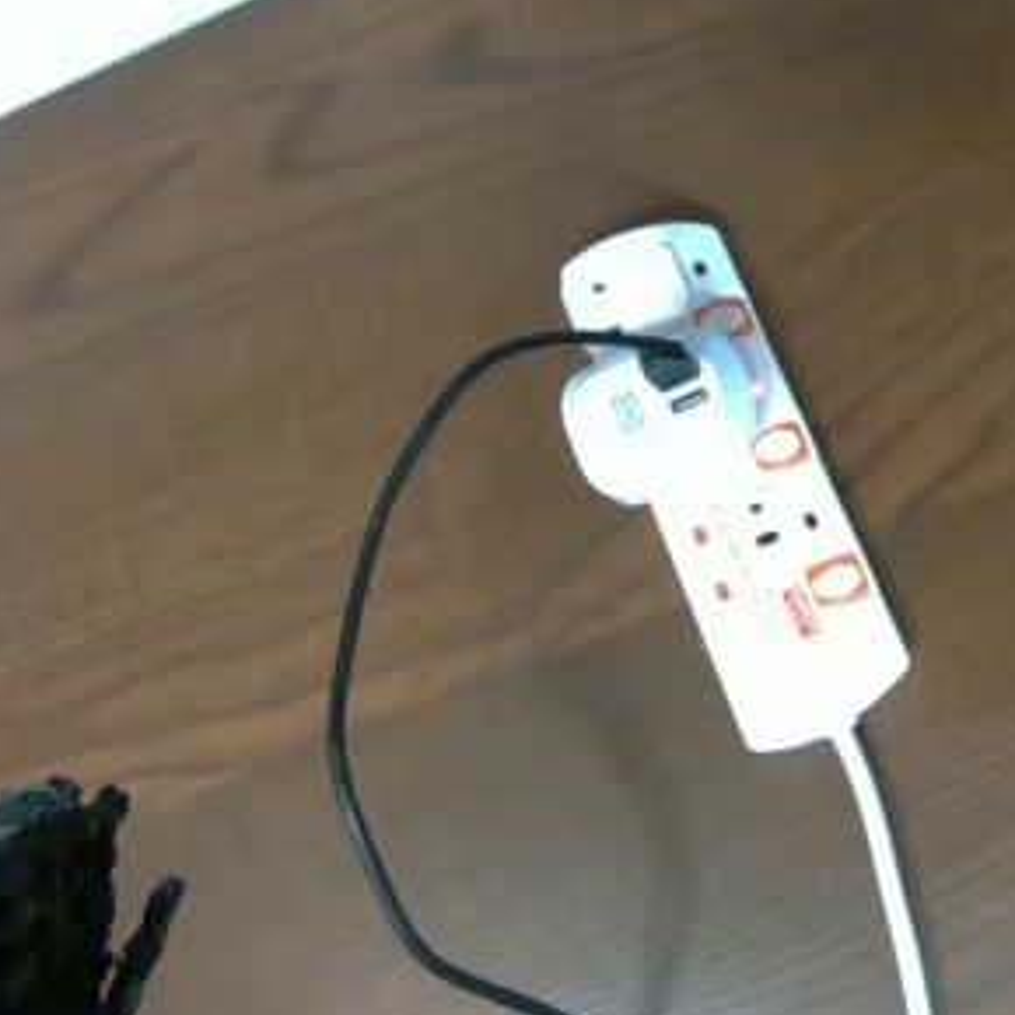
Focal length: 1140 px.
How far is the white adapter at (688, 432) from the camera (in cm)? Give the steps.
Real size ≈ 20.7 cm
Edges: (602, 241), (826, 736)
Size in pixels = √((826 - 602)² + (736 - 241)²) = 543 px
Distance from the camera = focal length × real size / size in pixels = 1140 × 20.7 / 543 = 43.5 cm
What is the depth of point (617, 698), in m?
0.441
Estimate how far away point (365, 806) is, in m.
0.451
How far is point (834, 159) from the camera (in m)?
0.476
